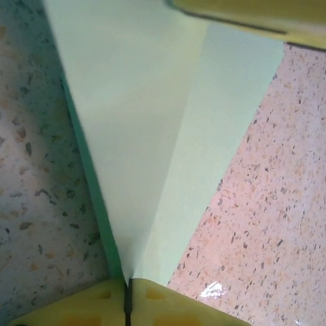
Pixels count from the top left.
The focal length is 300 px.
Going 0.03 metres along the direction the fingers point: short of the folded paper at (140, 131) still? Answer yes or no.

No.

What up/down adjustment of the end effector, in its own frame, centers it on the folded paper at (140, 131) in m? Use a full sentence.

In the eye-in-hand camera, the up/down gap between the gripper's aim and the folded paper at (140, 131) is 0.047 metres up.

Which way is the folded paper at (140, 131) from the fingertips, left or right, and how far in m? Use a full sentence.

The side-to-side move that centers the gripper on the folded paper at (140, 131) is 0.003 metres to the right.

